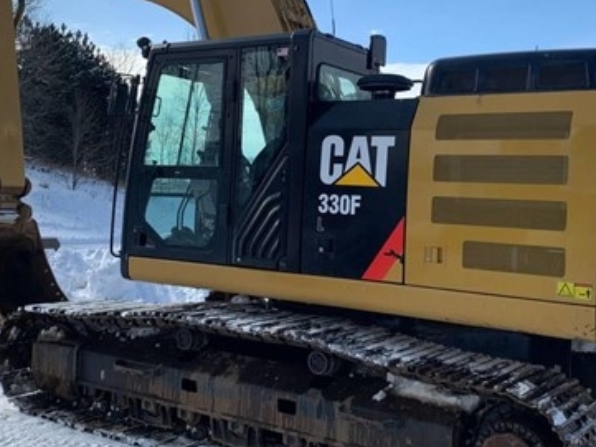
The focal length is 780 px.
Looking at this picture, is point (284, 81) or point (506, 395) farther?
point (284, 81)

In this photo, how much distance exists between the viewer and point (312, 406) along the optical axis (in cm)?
463

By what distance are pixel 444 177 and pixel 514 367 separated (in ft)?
3.53

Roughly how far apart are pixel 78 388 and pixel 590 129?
13.1 ft

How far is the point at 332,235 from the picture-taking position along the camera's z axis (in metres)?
4.64

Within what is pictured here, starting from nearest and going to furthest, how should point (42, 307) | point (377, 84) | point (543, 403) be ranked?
point (543, 403), point (377, 84), point (42, 307)

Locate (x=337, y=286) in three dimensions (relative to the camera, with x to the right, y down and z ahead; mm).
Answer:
(234, 366, 4633)

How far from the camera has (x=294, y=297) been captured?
4826 millimetres

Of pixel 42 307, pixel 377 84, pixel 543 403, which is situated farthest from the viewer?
pixel 42 307

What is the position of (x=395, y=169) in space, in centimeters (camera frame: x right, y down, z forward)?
(55, -31, 442)

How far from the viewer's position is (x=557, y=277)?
3919mm

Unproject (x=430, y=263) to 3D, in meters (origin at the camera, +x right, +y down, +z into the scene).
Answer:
(0.73, 0.22, 4.31)

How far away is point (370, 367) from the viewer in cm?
439

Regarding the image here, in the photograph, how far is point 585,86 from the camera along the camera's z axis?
4071mm

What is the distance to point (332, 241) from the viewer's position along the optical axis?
464 cm

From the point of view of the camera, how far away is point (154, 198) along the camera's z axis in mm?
5475

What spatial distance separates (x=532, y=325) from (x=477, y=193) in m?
0.73

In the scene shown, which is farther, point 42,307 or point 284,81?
point 42,307

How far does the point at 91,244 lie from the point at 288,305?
14.2 meters

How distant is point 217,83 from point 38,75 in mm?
25092

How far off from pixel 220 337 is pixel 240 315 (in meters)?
0.38

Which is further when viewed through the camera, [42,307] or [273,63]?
[42,307]

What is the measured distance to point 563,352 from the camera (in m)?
4.55
